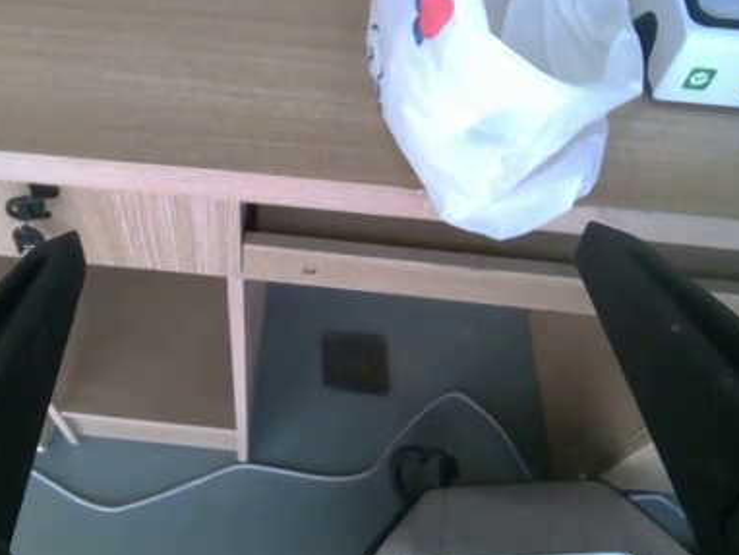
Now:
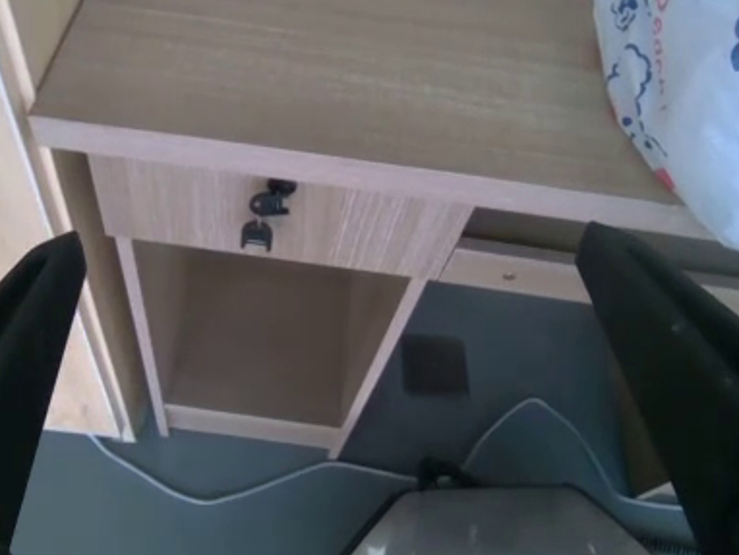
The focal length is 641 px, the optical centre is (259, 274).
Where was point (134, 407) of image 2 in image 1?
hidden
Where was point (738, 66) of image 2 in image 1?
[419, 41]
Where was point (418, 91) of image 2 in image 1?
[175, 86]
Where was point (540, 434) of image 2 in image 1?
[460, 429]
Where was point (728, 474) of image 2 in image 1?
on the gripper
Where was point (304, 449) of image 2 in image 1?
[211, 452]
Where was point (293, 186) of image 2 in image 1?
[55, 190]
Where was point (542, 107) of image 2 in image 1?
[304, 95]
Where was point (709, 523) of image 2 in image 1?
on the gripper
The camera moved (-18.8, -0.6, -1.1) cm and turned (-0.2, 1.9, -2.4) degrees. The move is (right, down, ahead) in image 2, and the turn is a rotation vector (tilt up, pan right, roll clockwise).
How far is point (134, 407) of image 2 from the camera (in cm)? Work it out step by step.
Same point in image 1: hidden, so can't triangulate
Estimated depth ≈ 93.5 cm
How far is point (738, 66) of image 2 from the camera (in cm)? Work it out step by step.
Same point in image 1: (419, 41)
Lens distortion: too large to triangulate
Estimated depth ≈ 35.1 cm
